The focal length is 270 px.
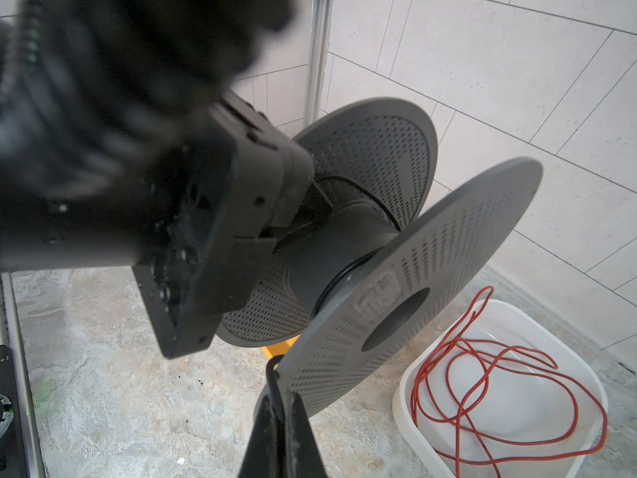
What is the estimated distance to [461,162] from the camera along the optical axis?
0.549 m

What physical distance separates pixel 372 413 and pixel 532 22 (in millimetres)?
530

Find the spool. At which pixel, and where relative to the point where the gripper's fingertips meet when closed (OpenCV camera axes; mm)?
[423,265], offset (57, -45, 30)

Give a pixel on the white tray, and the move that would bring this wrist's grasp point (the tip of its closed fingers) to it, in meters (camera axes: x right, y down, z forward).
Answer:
[405,413], offset (0.109, 0.128, 0.217)

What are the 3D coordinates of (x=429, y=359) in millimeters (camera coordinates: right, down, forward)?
(151, 158, 388)

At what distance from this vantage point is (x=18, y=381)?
0.988 feet

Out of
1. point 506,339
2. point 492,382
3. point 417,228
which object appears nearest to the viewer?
point 417,228

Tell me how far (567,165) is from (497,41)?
7.73 inches

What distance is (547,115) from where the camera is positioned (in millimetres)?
443

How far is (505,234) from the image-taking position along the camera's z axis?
175 millimetres

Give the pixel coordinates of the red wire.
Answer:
(471, 321)

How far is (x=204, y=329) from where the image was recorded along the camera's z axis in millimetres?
74

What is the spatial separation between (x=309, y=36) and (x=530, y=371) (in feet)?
2.381

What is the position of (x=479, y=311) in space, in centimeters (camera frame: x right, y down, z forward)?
(23.1, 10.1, 42.2)

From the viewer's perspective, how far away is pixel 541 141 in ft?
1.502

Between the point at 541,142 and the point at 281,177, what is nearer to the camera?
the point at 281,177

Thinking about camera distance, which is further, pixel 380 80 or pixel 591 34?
pixel 380 80

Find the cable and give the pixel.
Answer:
[271, 375]

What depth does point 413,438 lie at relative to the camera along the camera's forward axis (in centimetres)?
30.7

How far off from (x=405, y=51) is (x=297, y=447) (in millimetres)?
626

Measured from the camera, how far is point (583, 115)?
0.418m
